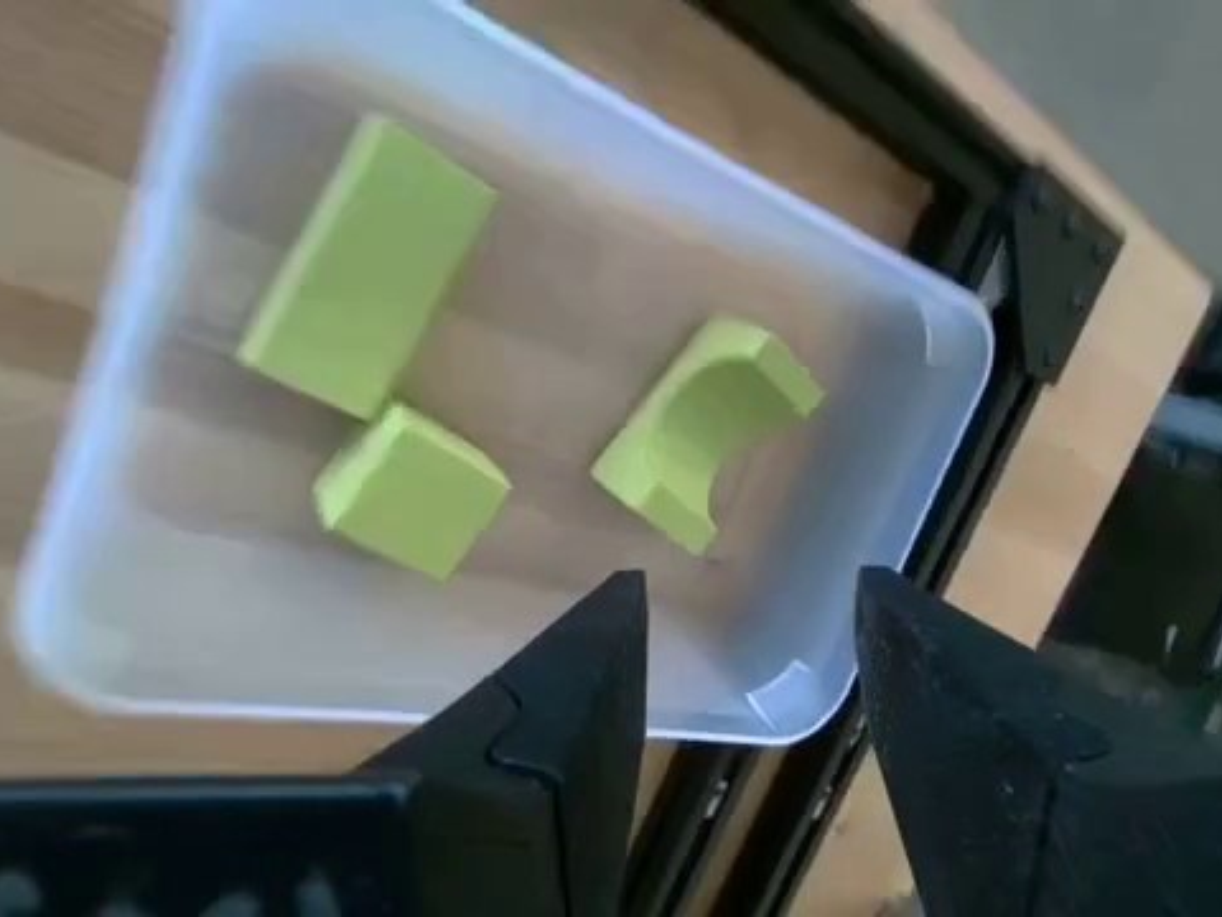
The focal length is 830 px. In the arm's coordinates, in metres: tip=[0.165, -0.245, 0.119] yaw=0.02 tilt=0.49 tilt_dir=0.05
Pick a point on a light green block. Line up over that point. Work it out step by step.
Light green block: at (403, 207)
Going straight down, the gripper lands at: (484, 376)
Offset right in the picture: about -0.020 m
Offset up in the picture: about 0.044 m
Picture right, in the arm's axes = (cos(yaw), sin(yaw)) = (cos(0.02), sin(0.02)) = (1.000, 0.020)
Picture up, in the arm's axes = (-sin(yaw), cos(yaw)) = (-0.020, 1.000)
Move = offset right * picture right + offset up * picture up = -0.020 * (1.000, 0.020) + 0.044 * (-0.020, 1.000) = (-0.021, 0.044) m
Goal = tip + move = (0.165, -0.245) + (-0.021, 0.044) = (0.144, -0.201) m
Distance to move = sqrt((-0.021)^2 + 0.044^2) = 0.049 m
Lined up before moving (within 0.02 m)? 0.049 >= 0.02, so no
